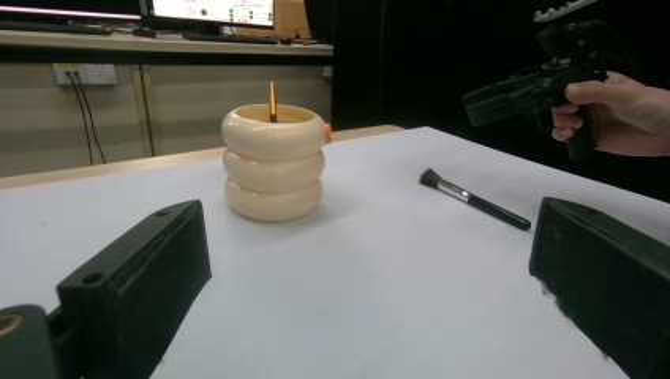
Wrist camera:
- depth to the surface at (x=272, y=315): 0.235 m
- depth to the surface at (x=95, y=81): 1.204 m
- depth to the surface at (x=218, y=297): 0.245 m
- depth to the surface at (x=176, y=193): 0.377 m
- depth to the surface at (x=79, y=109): 1.215 m
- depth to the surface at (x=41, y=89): 1.130 m
